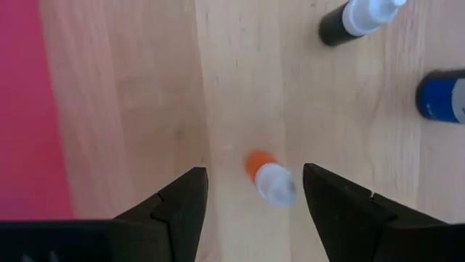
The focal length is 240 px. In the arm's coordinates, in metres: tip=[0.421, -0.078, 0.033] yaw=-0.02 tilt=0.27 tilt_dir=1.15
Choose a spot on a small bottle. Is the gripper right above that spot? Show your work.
Small bottle: at (272, 177)
Spot straight below the gripper: (242, 154)
Offset right in the image: about 0.008 m
Offset up in the image: about -0.004 m
Image right, in the arm's axes = (cos(yaw), sin(yaw)) = (cos(-0.02), sin(-0.02)) = (1.000, -0.020)
Image up, in the arm's axes = (-sin(yaw), cos(yaw)) = (0.020, 1.000)
Move = offset right * image right + offset up * image up = 0.008 * (1.000, -0.020) + (-0.004) * (0.020, 1.000) = (0.008, -0.004) m
Target = tip + move = (0.421, -0.078) + (0.008, -0.004) = (0.429, -0.082) m
Distance to move = sqrt(0.008^2 + (-0.004)^2) = 0.009 m
Lined up (within 0.02 m)? 0.009 < 0.02, so yes
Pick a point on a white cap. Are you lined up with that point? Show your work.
White cap: at (367, 14)
Spot straight below the gripper: (242, 154)
Offset right in the image: about 0.049 m
Offset up in the image: about 0.071 m
Image right, in the arm's axes = (cos(yaw), sin(yaw)) = (cos(-0.02), sin(-0.02)) = (1.000, -0.020)
Image up, in the arm's axes = (-sin(yaw), cos(yaw)) = (0.020, 1.000)
Move = offset right * image right + offset up * image up = 0.049 * (1.000, -0.020) + 0.071 * (0.020, 1.000) = (0.050, 0.070) m
Target = tip + move = (0.421, -0.078) + (0.050, 0.070) = (0.471, -0.008) m
Distance to move = sqrt(0.050^2 + 0.070^2) = 0.086 m
Lined up (within 0.02 m)? 0.086 >= 0.02, so no
